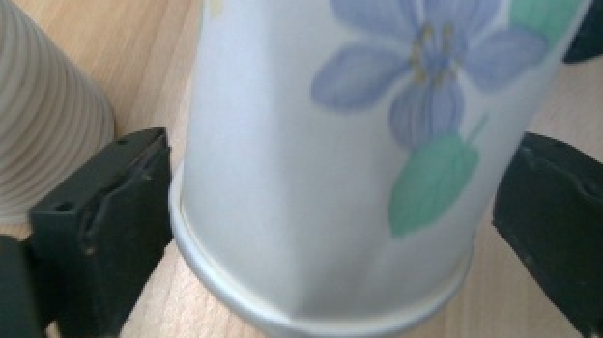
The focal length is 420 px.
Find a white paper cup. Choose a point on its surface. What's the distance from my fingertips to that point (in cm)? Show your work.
Where the fingertips would meet: pixel (327, 140), depth ≈ 10.8 cm
White paper cup: pixel (387, 35), depth ≈ 3.9 cm
Ahead = object depth - fingertip depth = 3.9 - 10.8 = -6.9 cm
Right of the fingertips ≈ 0.2 cm
Down from the fingertips ≈ -0.7 cm
Distance = √(ahead² + right² + down²) = √((-6.9)² + 0.2² + (-0.7)²) = 6.9 cm
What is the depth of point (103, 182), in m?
0.070
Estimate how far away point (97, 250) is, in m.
0.065
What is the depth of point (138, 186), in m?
0.077
